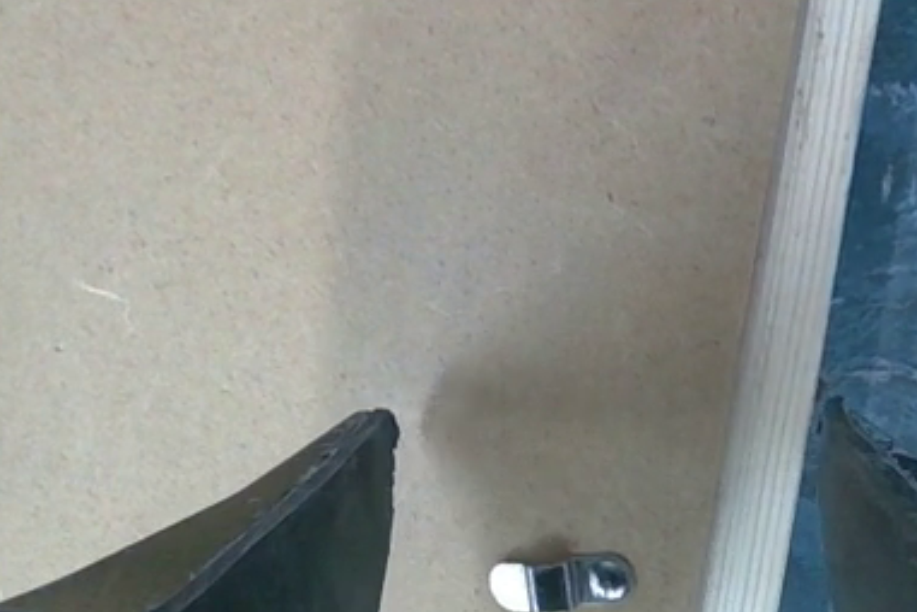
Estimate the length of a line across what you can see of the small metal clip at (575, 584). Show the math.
Actual span ~ 2.3 cm
Edge pixels: (492, 592), (631, 579)
Span in pixels = sqrt((631 - 492)**2 + (592 - 579)**2) = 140 px
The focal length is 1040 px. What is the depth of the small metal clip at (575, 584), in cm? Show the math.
Distance = focal length * actual span / span in pixels = 1040 * 2.3 / 140 = 17.1 cm
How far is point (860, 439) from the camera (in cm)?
12.7
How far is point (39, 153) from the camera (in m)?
0.18
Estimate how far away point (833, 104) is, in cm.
15.9
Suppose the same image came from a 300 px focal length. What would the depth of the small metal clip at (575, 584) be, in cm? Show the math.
Distance = focal length * actual span / span in pixels = 300 * 2.3 / 140 = 4.9 cm
